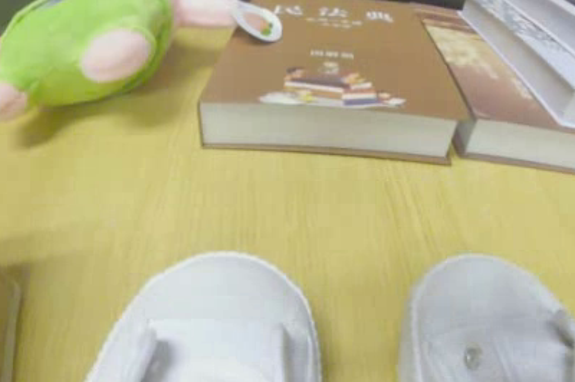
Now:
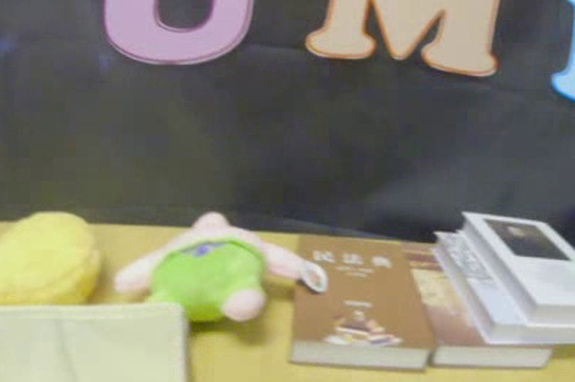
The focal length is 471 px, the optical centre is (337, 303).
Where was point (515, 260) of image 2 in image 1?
out of view
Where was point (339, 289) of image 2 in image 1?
[303, 37]
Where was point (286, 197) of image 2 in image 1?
out of view
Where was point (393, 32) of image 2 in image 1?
out of view
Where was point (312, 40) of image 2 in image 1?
out of view
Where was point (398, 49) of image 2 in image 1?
out of view
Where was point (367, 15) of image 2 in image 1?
out of view
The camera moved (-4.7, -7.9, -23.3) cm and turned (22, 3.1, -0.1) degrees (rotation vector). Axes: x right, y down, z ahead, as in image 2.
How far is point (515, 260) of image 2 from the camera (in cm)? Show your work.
In image 1: out of view, so can't triangulate
Estimated depth ≈ 60.9 cm
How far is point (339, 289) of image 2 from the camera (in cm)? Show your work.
In image 1: (303, 37)
Lens distortion: too large to triangulate
Estimated depth ≈ 60.8 cm
